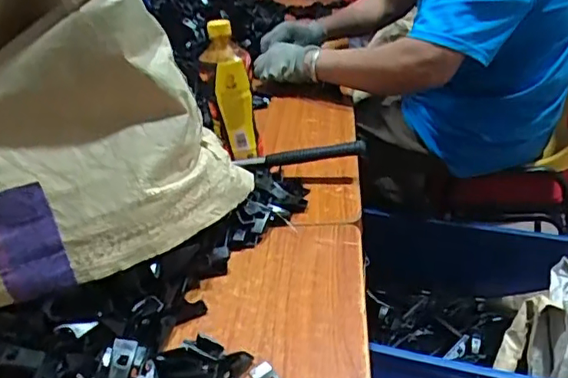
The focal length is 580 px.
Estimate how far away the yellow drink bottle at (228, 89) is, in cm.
79.0
